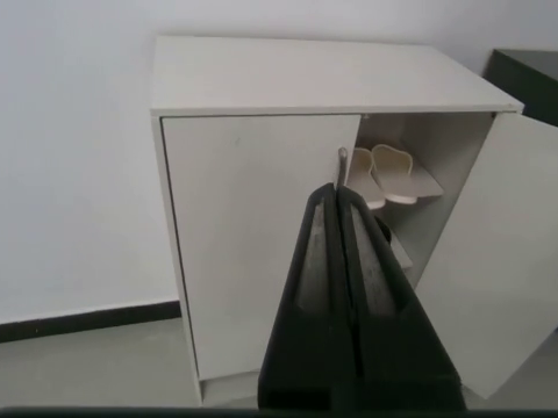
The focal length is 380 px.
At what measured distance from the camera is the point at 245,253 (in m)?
0.486

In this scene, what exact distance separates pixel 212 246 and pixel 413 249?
0.404 m

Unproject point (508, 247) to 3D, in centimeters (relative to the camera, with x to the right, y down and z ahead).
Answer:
(32.8, 5.6, 52.0)

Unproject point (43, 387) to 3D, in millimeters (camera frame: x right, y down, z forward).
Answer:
(-465, 354, 774)

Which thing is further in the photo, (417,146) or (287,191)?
(417,146)

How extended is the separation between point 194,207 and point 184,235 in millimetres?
41

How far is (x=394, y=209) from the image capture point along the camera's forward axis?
2.446 feet

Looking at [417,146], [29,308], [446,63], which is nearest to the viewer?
[446,63]

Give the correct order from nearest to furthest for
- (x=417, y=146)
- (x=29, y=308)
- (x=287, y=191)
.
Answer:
(x=287, y=191) → (x=417, y=146) → (x=29, y=308)

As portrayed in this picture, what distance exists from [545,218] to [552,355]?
0.649 metres

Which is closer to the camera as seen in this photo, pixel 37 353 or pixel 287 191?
pixel 287 191

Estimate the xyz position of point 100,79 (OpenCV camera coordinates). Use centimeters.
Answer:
(-24.9, -18.2, 54.9)

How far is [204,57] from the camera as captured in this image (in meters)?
0.458

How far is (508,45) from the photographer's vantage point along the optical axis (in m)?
0.642

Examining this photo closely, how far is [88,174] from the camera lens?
2.084 ft

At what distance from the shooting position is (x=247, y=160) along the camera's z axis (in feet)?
1.306

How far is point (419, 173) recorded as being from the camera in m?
0.625

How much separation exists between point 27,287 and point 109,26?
20.99 inches

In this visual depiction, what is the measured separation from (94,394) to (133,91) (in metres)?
0.597

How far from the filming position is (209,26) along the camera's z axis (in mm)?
532

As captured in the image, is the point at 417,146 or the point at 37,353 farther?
the point at 37,353

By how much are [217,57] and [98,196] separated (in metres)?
0.348

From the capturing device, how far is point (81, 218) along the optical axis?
685 mm
